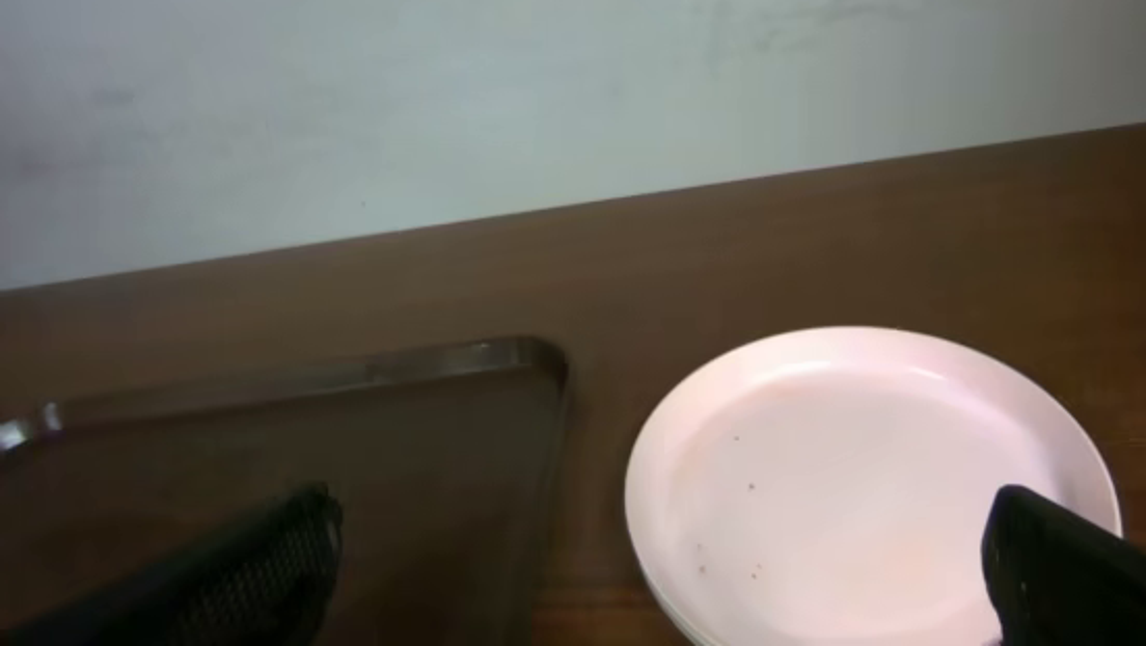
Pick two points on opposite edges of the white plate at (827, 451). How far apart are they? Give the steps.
Actual size: about 19.0 cm
Edge pixels: (625, 487), (1111, 487)
Size in the image = 1111 - 625 = 486 px
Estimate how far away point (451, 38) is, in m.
0.53
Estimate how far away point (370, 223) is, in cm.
62.4
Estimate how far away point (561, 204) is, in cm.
60.2
